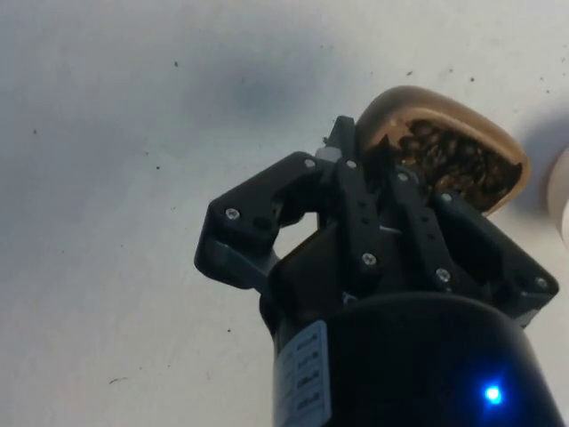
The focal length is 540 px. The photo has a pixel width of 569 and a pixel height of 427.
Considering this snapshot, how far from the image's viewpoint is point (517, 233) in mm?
473

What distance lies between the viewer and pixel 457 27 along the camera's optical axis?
357 millimetres

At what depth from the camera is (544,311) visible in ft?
1.781

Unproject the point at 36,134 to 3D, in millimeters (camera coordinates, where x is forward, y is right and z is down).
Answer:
(347, -159, -56)

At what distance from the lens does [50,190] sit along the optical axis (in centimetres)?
37.1

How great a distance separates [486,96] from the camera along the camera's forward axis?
1.280ft

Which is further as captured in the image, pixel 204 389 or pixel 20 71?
pixel 204 389

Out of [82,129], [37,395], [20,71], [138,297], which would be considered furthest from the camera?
[37,395]

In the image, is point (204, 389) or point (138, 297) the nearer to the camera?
point (138, 297)

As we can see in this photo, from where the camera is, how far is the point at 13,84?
327mm

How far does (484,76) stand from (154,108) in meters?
0.228

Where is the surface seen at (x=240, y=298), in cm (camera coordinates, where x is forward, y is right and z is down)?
(45.8, -3.9, 6.4)

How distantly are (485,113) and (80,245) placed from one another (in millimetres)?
313

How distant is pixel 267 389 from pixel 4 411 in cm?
23.6

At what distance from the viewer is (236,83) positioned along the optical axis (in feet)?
1.153

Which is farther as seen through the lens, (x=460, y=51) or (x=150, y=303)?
(x=150, y=303)

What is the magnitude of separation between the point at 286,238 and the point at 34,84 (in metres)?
0.207

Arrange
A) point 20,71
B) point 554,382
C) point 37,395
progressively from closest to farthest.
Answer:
point 20,71
point 37,395
point 554,382

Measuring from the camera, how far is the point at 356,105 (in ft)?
1.233

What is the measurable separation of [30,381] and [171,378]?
0.388ft

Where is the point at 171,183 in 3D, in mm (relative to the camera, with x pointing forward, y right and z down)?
(385, -82, -28)

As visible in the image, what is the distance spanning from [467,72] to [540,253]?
0.203 meters

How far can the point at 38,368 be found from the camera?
463 mm
